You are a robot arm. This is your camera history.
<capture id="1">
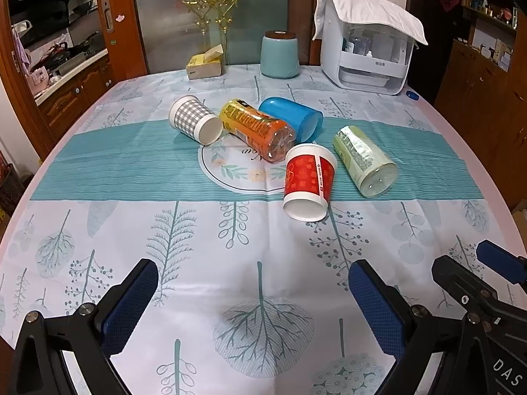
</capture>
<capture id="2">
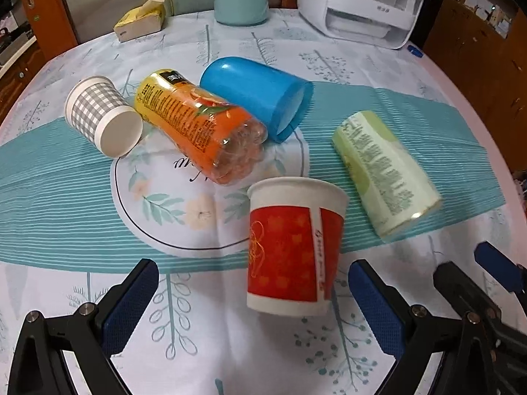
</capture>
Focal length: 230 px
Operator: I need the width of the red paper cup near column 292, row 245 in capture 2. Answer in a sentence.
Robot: For the red paper cup near column 292, row 245 in capture 2, the width is 6 centimeters.
